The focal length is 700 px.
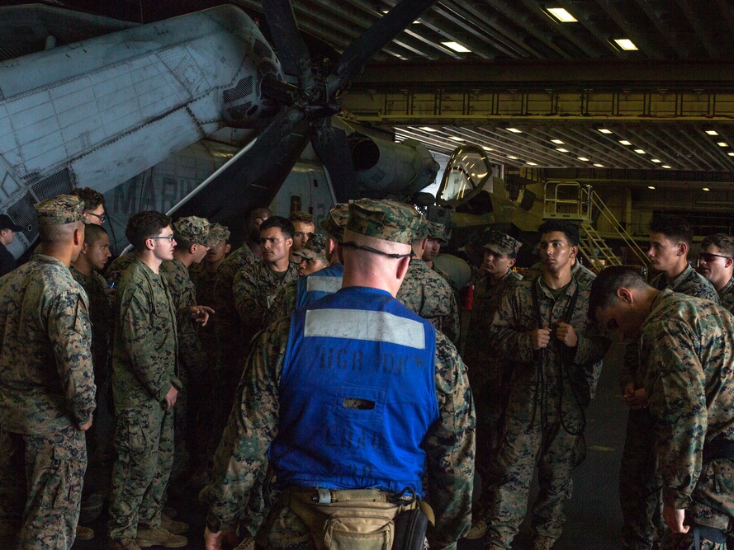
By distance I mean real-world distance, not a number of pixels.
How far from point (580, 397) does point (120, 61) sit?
5075 mm

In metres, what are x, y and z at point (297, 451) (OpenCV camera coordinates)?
(-0.17, 0.44, 1.75)

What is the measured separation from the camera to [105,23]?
6.87 metres

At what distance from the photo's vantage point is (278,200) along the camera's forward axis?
9572 mm

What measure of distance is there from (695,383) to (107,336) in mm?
3817

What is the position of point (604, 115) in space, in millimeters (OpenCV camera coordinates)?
(5203, -3488, 15386)

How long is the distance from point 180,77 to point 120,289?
13.1 ft

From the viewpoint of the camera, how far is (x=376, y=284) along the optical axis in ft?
5.96

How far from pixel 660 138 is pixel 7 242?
67.9 feet

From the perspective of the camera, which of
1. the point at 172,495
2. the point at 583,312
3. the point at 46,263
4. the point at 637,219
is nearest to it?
the point at 46,263

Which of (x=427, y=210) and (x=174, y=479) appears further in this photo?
(x=427, y=210)

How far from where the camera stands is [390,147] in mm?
10524

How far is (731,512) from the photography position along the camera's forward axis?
7.93ft

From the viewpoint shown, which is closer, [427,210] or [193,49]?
[193,49]

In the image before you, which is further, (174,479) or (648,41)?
(648,41)

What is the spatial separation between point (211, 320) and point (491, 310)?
1940 millimetres

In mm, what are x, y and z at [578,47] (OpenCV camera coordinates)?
(4211, -4542, 13999)

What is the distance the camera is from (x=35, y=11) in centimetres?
634

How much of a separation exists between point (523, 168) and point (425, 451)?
35.0 metres

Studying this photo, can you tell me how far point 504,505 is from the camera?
3.66 meters

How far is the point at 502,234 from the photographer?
492cm

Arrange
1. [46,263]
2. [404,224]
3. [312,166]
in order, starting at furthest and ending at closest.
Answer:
[312,166], [46,263], [404,224]

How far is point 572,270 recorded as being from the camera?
13.2 ft
